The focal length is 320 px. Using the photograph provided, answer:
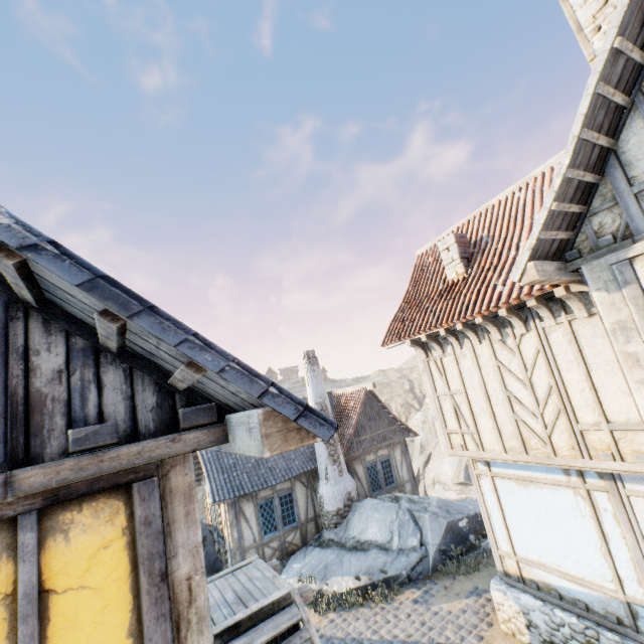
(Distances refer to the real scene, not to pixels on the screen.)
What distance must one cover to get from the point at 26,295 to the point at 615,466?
737cm

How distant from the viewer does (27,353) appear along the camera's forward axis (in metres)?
1.78

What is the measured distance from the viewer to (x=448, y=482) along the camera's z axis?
34656mm

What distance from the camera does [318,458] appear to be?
13930 mm

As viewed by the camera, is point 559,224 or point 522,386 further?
point 522,386

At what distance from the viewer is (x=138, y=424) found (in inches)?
76.5

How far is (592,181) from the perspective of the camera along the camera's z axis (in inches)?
160

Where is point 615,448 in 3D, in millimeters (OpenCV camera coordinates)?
(4569, 1967, 5016)

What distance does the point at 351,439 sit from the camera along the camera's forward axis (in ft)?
49.0

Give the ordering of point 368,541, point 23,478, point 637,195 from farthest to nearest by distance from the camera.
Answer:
point 368,541 > point 637,195 > point 23,478

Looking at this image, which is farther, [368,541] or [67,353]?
[368,541]

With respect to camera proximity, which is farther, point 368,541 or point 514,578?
point 368,541

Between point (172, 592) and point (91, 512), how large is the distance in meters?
0.72

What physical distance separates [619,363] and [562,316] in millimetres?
1465

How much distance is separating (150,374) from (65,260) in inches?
33.5

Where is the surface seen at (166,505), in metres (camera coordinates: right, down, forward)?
(-1.03, 1.22, 2.13)

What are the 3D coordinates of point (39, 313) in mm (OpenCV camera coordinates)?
(-1605, -49, 1831)

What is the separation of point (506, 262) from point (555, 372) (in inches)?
97.1

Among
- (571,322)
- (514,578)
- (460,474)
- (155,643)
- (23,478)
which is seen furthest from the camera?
(460,474)

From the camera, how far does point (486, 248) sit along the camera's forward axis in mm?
7801

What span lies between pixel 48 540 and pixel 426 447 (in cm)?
4463

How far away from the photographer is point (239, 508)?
40.8 feet

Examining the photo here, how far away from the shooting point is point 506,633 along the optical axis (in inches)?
289
